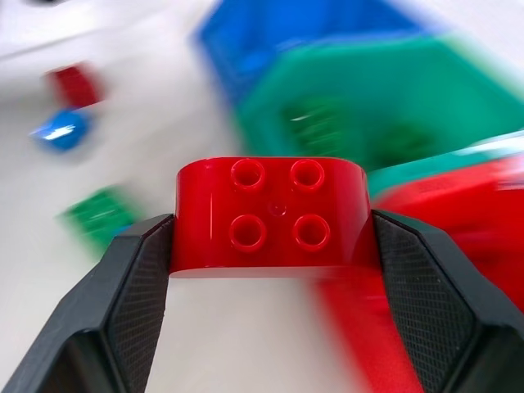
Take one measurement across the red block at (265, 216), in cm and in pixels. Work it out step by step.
True size: about 5.7 cm
Opposite edges: (175, 216), (368, 216)
Apparent size = 368 - 175 = 193 px
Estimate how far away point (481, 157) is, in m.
0.168
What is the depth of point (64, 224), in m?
0.211
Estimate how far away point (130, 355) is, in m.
0.065
